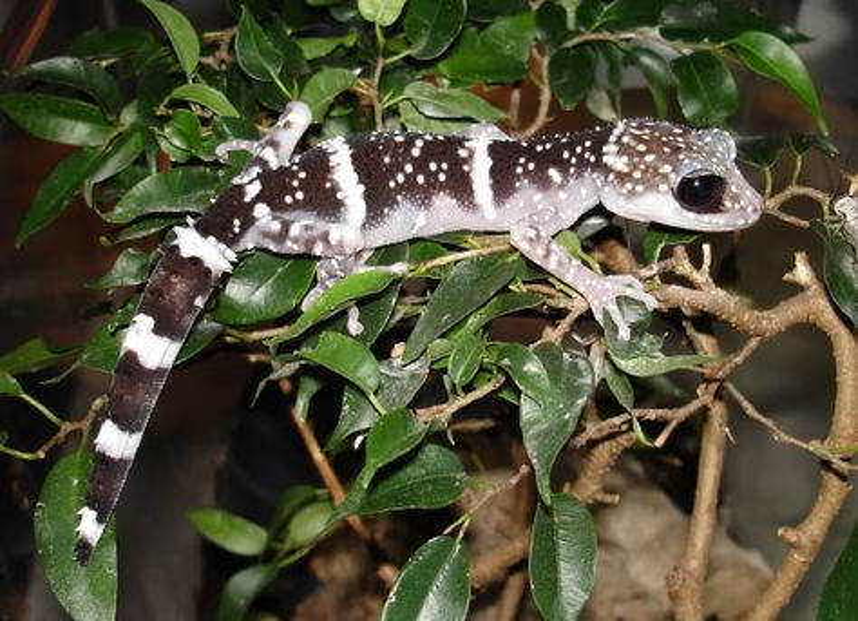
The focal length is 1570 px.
Prompt: The gecko seen at (395, 210) and the green leaf seen at (552, 410): which one is nearer to the camera?
Response: the green leaf

Prompt: How wide do my fingers need to spread to hold the gecko seen at (395, 210) (centimeters)?
Response: 2.6 centimetres

